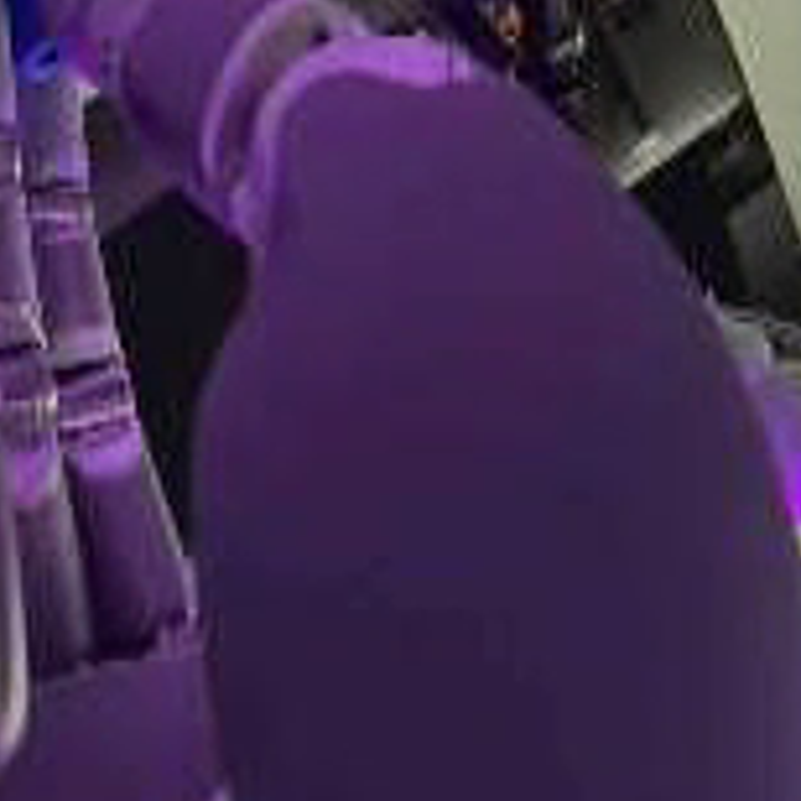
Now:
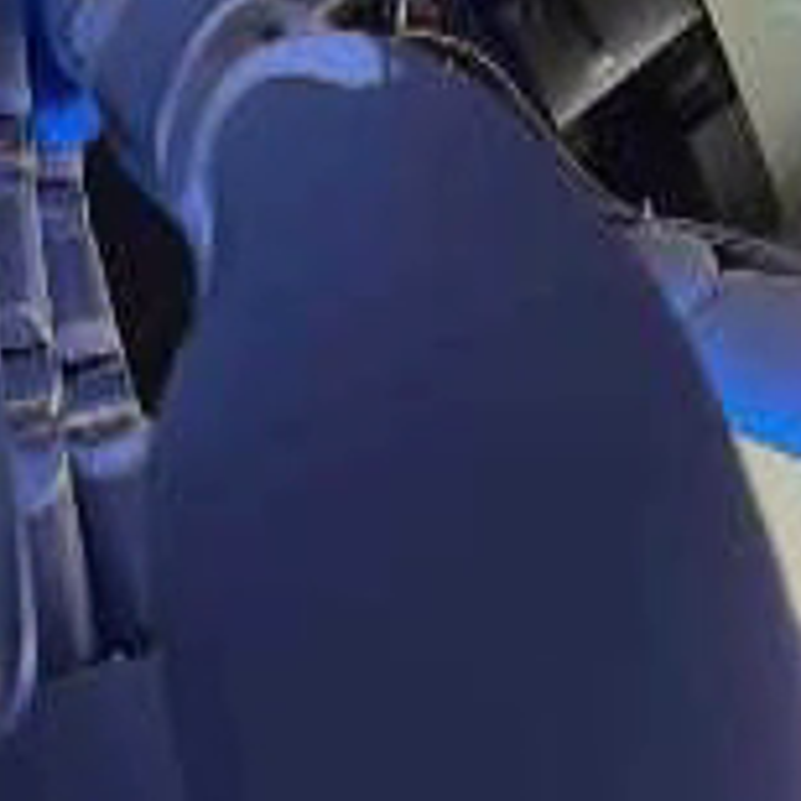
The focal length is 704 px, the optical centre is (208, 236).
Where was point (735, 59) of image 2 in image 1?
[775, 140]
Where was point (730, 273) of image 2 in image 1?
[779, 361]
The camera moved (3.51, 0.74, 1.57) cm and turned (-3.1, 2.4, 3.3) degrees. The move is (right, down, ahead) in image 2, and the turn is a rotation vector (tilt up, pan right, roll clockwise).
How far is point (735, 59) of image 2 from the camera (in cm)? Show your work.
In image 1: (775, 140)
Lens distortion: too large to triangulate
Depth ≈ 223.8 cm
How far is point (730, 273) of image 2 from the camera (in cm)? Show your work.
In image 1: (779, 361)
Lens distortion: too large to triangulate
Depth ≈ 40.2 cm
